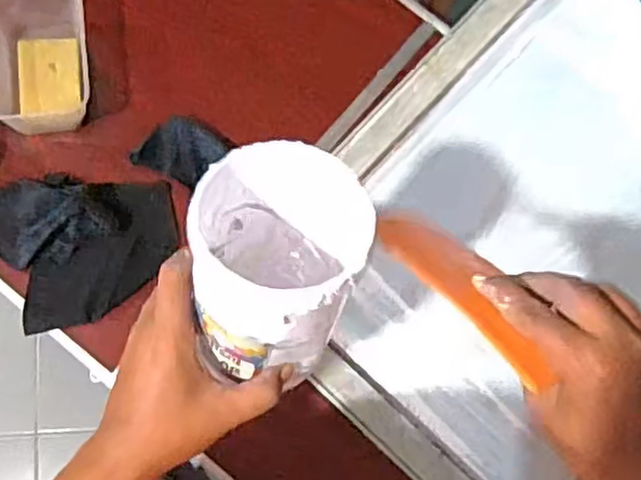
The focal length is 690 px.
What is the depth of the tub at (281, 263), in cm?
41.2
